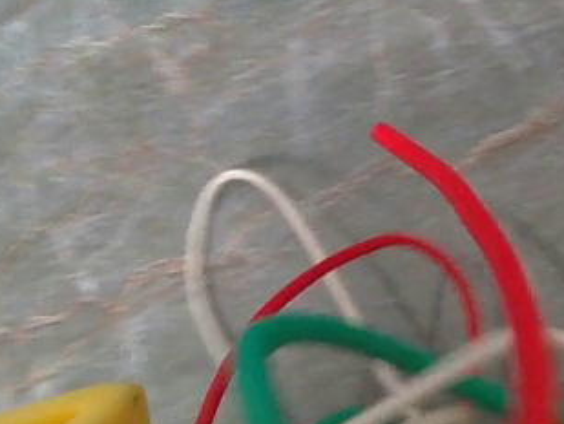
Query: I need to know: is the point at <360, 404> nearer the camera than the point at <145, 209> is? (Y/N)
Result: Y
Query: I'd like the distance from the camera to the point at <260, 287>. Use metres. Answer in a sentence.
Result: The depth is 0.134 metres.
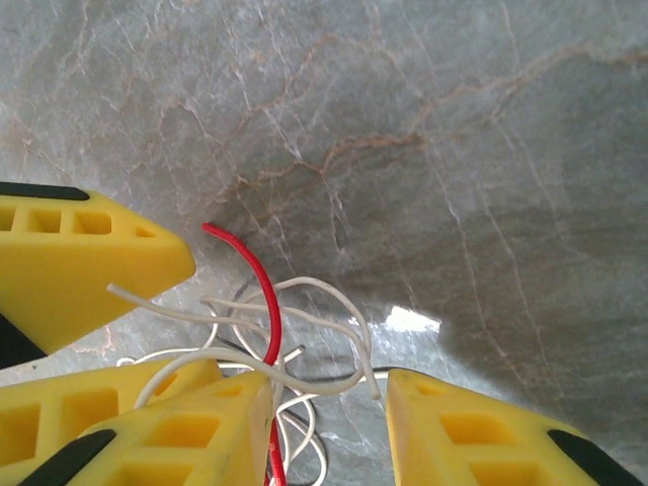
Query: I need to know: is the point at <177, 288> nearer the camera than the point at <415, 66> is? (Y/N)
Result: N
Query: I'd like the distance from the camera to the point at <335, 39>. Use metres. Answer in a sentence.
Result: The depth is 0.097 metres.
